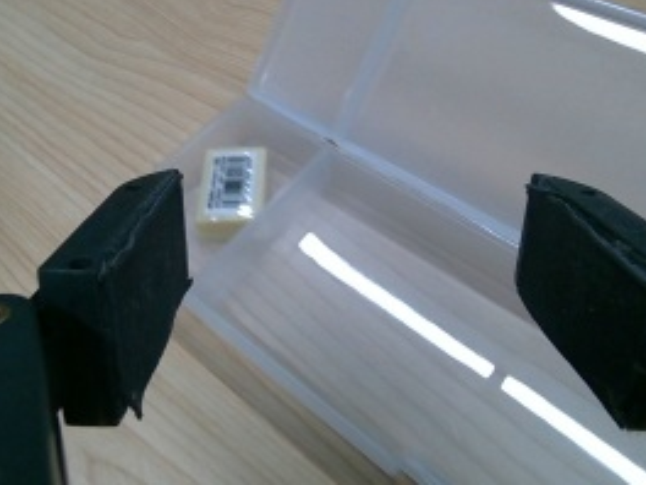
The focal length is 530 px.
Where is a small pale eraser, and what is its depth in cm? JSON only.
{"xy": [233, 184], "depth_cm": 19.2}
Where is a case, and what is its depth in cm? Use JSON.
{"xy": [456, 77], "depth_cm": 17.2}
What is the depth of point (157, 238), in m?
0.085
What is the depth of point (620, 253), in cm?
7.4
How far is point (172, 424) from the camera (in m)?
0.151
